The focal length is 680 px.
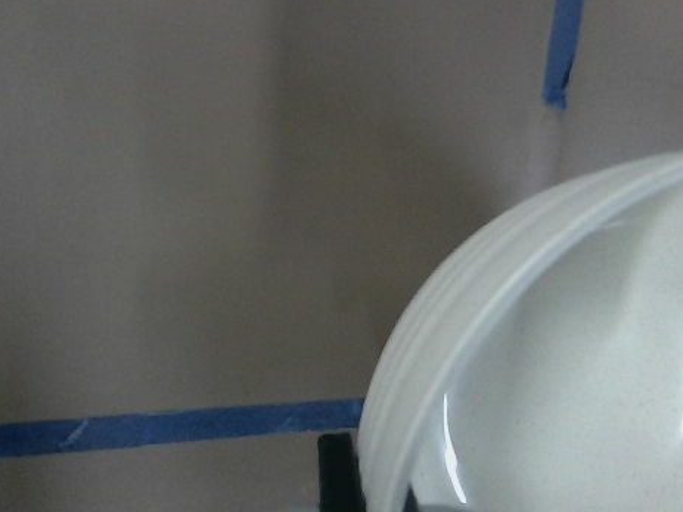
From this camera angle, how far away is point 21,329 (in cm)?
17.8

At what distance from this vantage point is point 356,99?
0.195m

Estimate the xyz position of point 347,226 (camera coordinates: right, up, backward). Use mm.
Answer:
(2, 9, -203)

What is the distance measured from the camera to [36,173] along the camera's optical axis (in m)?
0.170

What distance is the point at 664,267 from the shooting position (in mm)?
187

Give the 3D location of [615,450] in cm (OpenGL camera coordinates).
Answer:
(7.9, -5.6, -20.3)

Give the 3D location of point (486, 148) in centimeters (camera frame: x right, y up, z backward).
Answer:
(4.5, 3.3, -21.3)

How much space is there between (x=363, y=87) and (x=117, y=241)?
0.081 m

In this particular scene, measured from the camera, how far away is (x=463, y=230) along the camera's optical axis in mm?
217

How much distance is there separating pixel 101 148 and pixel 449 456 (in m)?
0.129

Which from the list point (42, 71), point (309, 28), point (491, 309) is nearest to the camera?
point (491, 309)

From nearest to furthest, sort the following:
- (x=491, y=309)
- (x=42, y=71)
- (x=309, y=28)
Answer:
(x=491, y=309) < (x=42, y=71) < (x=309, y=28)

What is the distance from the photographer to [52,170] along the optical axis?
0.171m

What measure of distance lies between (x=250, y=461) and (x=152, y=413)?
35 mm

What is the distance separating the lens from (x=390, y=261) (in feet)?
0.692

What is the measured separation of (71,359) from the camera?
0.606 feet

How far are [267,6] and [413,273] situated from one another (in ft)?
0.297

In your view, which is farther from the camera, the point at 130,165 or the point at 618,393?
the point at 618,393

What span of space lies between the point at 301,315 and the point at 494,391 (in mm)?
60

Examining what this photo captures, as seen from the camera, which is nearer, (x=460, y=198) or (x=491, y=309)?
(x=491, y=309)

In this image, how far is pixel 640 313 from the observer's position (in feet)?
0.638

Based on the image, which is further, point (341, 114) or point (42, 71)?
point (341, 114)

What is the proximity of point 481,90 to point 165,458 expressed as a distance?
0.474 ft
